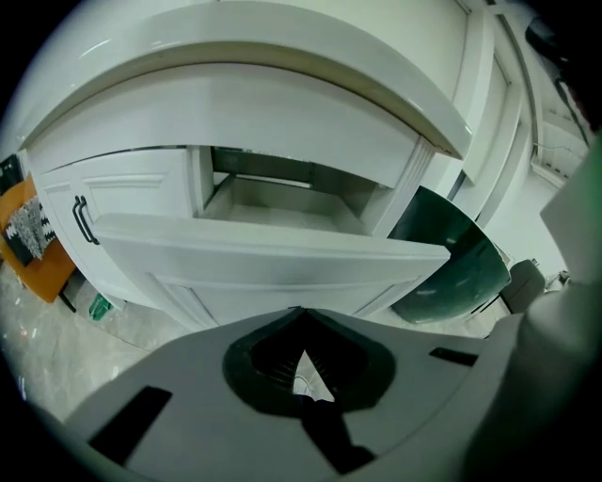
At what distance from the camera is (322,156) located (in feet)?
0.489

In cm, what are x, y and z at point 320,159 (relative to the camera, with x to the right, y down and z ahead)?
(2.1, -9.3, 15.1)

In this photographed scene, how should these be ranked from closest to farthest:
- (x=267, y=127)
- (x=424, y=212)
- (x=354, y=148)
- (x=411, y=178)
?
(x=267, y=127)
(x=354, y=148)
(x=411, y=178)
(x=424, y=212)

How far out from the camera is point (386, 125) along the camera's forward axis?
124mm

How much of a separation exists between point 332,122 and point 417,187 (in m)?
0.184

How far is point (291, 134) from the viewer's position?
12.7 centimetres

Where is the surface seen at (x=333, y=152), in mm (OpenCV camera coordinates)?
(36, -100, 147)

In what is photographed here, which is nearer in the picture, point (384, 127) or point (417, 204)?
point (384, 127)

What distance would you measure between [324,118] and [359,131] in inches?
1.75

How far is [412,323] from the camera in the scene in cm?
63.9

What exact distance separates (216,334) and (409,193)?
11.68 inches

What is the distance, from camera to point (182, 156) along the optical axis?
0.393 ft

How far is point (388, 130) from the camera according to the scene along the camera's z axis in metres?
0.128

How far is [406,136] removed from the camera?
13.2 cm

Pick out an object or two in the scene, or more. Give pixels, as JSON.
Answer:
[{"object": "black door handle", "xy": [83, 219]}, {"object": "dark green curved panel", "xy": [452, 267]}]

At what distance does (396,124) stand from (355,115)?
56 mm

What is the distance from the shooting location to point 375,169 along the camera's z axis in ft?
0.552

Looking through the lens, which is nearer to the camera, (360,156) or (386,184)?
(360,156)
